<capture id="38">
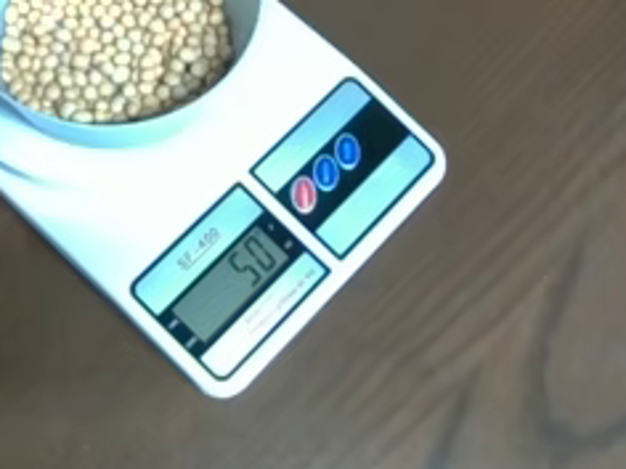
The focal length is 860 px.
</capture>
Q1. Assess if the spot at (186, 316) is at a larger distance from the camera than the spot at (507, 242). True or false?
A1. False

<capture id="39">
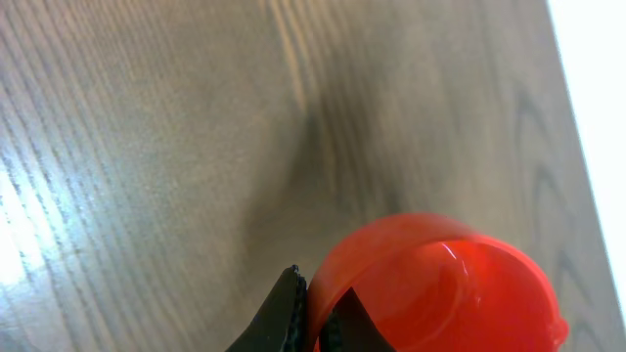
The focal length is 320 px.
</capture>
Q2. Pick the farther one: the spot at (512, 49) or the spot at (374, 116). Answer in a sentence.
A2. Between the spot at (512, 49) and the spot at (374, 116), the object deeper in the scene is the spot at (512, 49).

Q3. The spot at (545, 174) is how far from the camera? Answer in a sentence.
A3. Seen from the camera, the spot at (545, 174) lies at a depth of 35.9 cm.

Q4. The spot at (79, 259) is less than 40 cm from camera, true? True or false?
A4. True

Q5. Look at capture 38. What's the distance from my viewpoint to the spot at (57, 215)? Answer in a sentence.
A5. The spot at (57, 215) is at a depth of 35.0 cm.

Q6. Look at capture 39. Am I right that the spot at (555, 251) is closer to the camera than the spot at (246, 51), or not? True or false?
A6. False

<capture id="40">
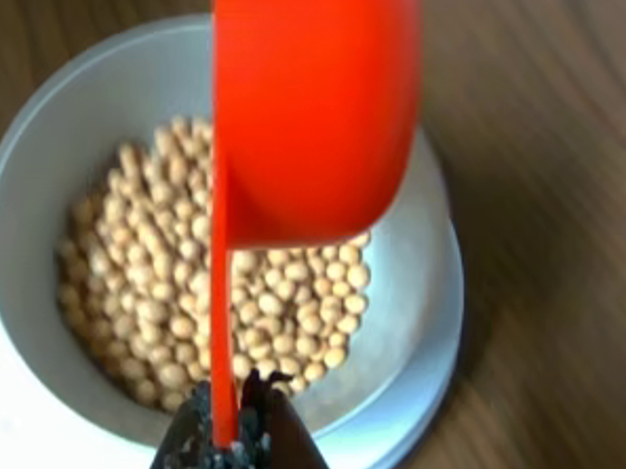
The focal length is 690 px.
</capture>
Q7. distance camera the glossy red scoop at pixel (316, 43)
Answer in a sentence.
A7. Seen from the camera, the glossy red scoop at pixel (316, 43) lies at a depth of 9.1 cm.

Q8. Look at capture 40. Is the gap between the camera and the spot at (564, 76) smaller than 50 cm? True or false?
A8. True

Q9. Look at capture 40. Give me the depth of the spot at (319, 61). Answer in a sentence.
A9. In camera coordinates, the spot at (319, 61) has a depth of 9.1 cm.

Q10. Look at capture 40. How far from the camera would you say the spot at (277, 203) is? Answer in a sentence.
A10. Judging by eye, the spot at (277, 203) is 9.9 cm from the camera.

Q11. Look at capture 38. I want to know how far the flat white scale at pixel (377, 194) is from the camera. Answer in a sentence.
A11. In camera coordinates, the flat white scale at pixel (377, 194) has a depth of 38.4 cm.

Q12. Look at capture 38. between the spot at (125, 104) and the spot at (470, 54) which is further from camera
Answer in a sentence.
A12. Between the spot at (125, 104) and the spot at (470, 54), the more distant from the lens is the spot at (470, 54).

